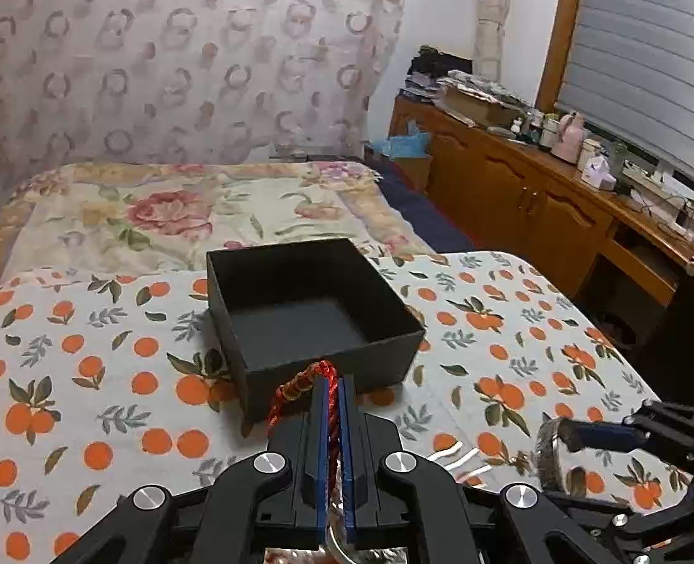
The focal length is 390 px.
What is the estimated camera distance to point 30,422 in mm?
189

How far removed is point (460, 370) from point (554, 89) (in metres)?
2.037

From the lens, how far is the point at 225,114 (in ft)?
6.121

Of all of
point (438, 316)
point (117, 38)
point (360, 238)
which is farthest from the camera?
point (117, 38)

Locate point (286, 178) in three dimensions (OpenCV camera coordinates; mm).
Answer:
(-215, -373, 1345)

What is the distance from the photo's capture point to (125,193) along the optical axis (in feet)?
3.515

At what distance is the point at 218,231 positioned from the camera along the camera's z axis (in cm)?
98.3

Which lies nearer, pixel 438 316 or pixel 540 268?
pixel 438 316

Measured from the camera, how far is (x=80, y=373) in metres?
0.236

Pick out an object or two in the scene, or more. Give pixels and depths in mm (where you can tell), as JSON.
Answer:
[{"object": "open black box", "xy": [313, 315], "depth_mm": 340}, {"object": "red braided cord bracelet", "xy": [300, 389]}]

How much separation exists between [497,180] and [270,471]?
1.779m

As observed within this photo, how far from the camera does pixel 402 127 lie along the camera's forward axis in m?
2.214

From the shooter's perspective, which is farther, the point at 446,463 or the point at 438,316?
the point at 438,316

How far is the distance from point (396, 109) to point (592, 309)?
1614 mm

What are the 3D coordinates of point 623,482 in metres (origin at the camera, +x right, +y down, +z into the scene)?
(0.239, 0.169, 0.235)

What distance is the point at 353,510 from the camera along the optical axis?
0.229ft

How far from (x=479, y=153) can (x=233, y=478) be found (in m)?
1.875

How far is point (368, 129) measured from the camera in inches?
90.35
